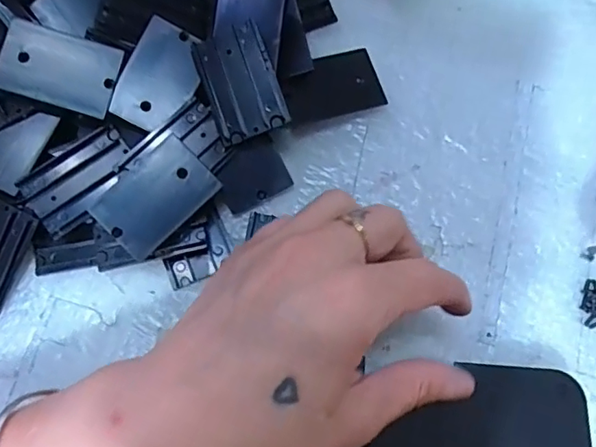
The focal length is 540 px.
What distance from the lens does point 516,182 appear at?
0.958 feet

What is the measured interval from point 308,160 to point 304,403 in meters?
0.155

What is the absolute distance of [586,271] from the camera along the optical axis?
27.8 cm

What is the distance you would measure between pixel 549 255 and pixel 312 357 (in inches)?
6.80

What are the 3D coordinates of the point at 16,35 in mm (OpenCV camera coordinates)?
(-138, -92, 265)

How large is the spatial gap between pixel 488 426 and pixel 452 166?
133mm

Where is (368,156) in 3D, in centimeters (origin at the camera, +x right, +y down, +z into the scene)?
(3.9, -3.7, 29.6)

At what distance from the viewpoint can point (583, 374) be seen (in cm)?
26.6

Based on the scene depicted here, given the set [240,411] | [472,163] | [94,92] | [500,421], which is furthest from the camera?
[472,163]

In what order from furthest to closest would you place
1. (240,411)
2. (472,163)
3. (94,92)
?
(472,163)
(94,92)
(240,411)

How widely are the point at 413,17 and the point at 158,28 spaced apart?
0.483ft

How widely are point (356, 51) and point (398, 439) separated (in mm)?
203

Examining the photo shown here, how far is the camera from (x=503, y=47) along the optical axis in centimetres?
31.2

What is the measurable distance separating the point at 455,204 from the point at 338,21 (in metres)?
0.127

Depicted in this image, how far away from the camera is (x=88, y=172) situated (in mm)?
269

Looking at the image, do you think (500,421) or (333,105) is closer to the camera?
(500,421)

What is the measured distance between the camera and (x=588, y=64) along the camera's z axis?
30.9 cm

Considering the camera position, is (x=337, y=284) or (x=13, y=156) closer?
(x=337, y=284)

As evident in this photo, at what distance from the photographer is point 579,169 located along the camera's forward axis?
0.961 feet

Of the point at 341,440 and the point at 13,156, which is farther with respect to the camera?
the point at 13,156

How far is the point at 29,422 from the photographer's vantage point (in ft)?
0.580

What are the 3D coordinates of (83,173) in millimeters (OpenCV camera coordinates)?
(-107, -25, 269)

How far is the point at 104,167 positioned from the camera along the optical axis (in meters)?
0.269
